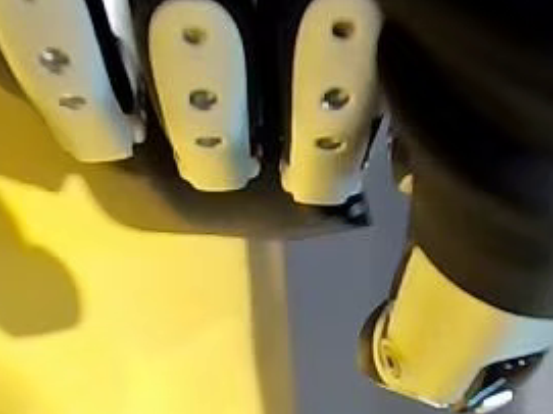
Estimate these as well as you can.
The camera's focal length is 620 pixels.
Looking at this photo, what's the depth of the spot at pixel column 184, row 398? 5.4 inches from the camera.
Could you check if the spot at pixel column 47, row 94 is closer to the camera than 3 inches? No
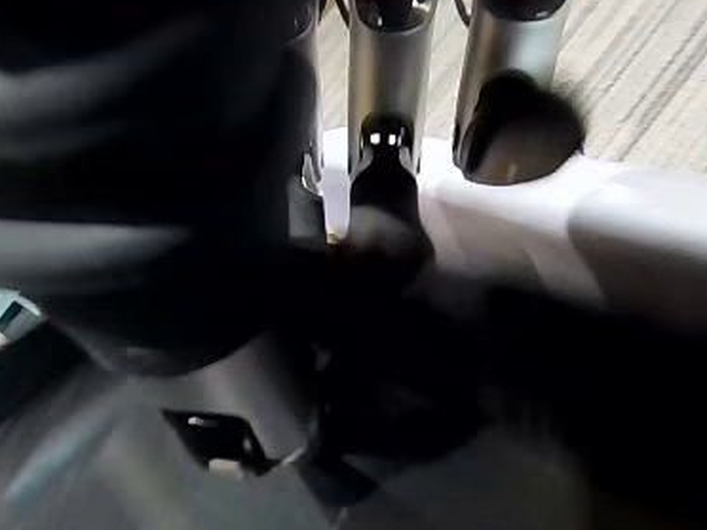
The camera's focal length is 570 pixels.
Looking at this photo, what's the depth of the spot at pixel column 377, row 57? 4.5 inches from the camera.
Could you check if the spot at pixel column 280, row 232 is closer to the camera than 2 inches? No
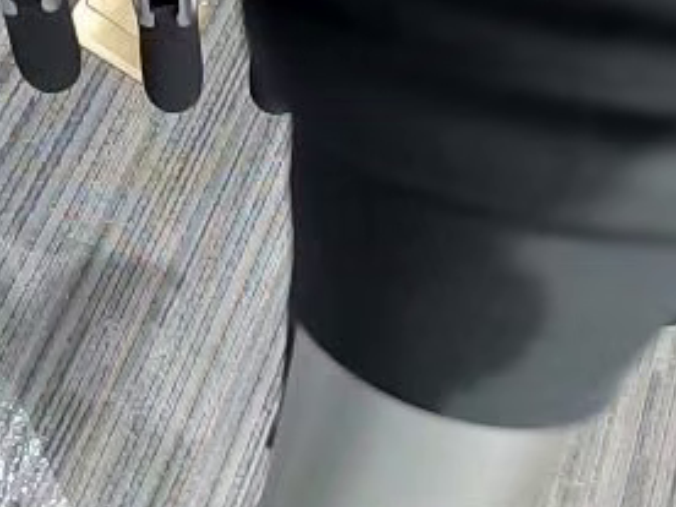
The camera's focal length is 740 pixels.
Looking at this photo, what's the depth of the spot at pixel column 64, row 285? 25.2 inches from the camera.
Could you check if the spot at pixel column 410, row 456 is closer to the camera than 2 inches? No
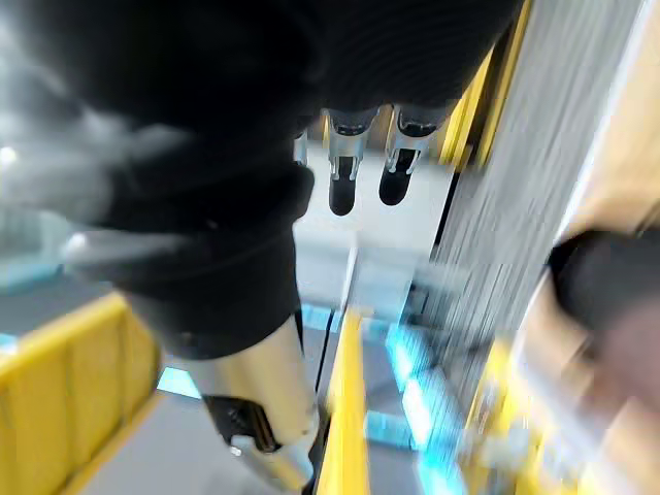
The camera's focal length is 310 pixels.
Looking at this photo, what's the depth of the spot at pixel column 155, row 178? 2.0 inches from the camera.
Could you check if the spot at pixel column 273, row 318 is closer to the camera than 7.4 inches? Yes
